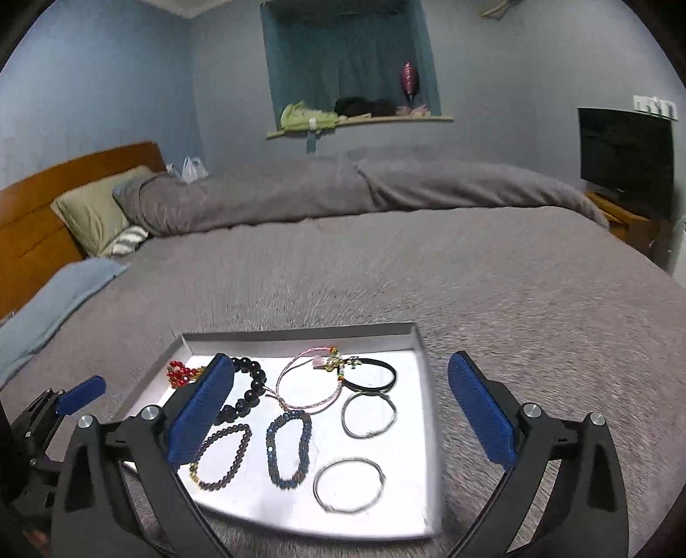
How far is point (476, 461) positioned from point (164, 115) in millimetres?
2432

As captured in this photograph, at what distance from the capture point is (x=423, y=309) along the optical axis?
326 millimetres

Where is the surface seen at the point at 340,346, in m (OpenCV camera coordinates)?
(-0.003, 0.069, 0.270)

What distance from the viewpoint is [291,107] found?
6.642 ft

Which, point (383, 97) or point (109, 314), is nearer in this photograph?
point (109, 314)

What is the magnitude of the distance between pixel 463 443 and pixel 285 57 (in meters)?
2.933

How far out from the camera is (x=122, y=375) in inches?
10.63

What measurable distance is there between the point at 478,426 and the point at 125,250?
1.185 metres

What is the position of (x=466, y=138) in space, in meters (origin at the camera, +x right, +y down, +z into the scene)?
(1.078, -1.223, 1.926)

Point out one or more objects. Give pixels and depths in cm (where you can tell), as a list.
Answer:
- grey bedspread [385, 276]: 41.6 cm
- blue beaded bracelet [289, 450]
- shallow white tray [424, 371]: 21.3 cm
- black cord bracelet [369, 374]
- pink cord bracelet [311, 384]

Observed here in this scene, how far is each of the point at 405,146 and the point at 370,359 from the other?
1.277 meters

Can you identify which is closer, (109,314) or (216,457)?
(216,457)

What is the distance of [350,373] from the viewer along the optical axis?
0.813 ft

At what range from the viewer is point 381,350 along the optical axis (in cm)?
26.4

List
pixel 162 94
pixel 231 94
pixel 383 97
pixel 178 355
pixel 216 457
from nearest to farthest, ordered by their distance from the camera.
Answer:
1. pixel 216 457
2. pixel 178 355
3. pixel 162 94
4. pixel 231 94
5. pixel 383 97

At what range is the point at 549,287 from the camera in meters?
0.306

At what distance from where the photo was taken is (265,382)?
0.835ft

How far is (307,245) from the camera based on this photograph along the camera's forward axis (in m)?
0.587
